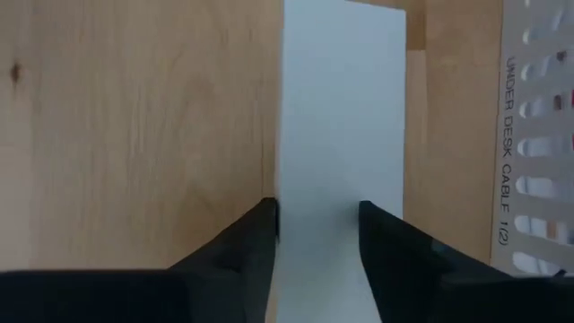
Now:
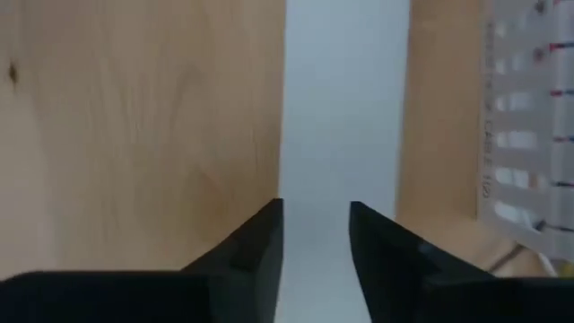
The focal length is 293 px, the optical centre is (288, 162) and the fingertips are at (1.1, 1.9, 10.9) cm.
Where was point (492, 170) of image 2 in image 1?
[510, 217]
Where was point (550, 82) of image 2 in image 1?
out of view
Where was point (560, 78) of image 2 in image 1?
out of view
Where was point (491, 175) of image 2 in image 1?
[509, 222]
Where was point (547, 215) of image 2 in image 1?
[567, 266]
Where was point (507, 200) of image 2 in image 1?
[525, 250]
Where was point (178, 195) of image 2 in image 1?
[170, 210]
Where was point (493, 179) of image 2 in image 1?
[511, 227]
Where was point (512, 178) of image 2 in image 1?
[530, 226]
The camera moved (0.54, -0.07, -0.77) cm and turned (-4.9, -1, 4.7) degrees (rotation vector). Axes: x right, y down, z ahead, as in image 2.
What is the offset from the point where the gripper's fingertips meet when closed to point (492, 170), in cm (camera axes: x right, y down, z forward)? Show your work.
Match in image 1: (510, 217)
Lens distortion: small
Without the rotation = (510, 217) rotated by (4.9, 1, -4.7) degrees = (519, 173)
Shift in x = 519 - 492 = 27 px
Pixels from centre = 519 - 288 = 231 px
Depth = (focal length * move right - pixels from centre * move ahead) / shift = (293 * 0.54 - 231 * (-0.77)) / 27 = (158.22 - (-177.87)) / 27 = 336.09 / 27 = 12.4 cm
Right of the camera ~ 8.8 cm
Down from the camera ~ 0.3 cm
Offset = (right, down, depth) - fingertips = (8.8, 0.3, 12.4) - (1.1, 1.9, 10.9) = (7.7, -1.6, 1.5) cm
If I closed now, would that point be between the fingertips? no
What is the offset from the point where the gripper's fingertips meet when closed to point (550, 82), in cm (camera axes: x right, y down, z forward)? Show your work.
Match in image 1: out of view, so can't triangulate
Depth ~ 9.7 cm
Right of the camera ~ 8.8 cm
Down from the camera ~ -2.7 cm
Offset = (right, down, depth) - fingertips = (8.8, -2.7, 9.7) - (1.1, 1.9, 10.9) = (7.7, -4.6, -1.2) cm
If I closed now, would that point be between the fingertips? no
